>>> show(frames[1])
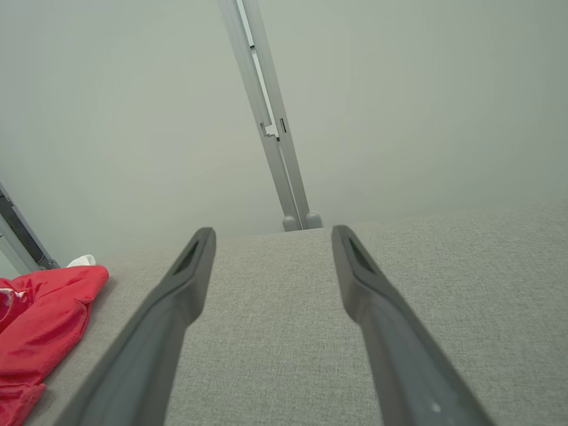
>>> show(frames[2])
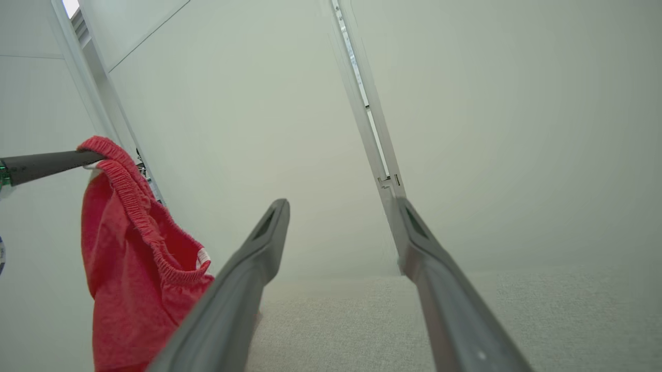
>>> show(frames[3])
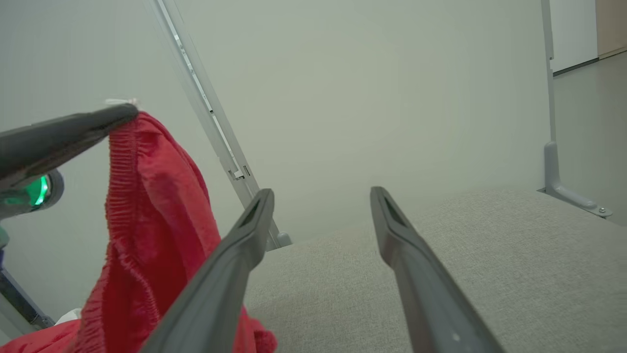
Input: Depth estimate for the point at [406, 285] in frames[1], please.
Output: 30.3cm
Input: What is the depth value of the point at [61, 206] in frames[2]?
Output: 73.9cm
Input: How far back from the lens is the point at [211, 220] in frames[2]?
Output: 110.3cm
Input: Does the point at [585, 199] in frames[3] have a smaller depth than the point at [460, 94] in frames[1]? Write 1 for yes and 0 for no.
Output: 0
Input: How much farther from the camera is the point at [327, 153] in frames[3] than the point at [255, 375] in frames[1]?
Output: 51.2cm
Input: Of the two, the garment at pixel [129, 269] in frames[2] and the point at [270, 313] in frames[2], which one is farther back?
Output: The point at [270, 313] in frames[2]
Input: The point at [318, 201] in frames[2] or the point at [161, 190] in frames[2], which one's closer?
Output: The point at [318, 201] in frames[2]
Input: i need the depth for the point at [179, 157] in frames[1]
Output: 80.7cm
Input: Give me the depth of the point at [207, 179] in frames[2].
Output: 104.0cm
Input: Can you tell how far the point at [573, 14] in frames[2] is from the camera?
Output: 50.8cm
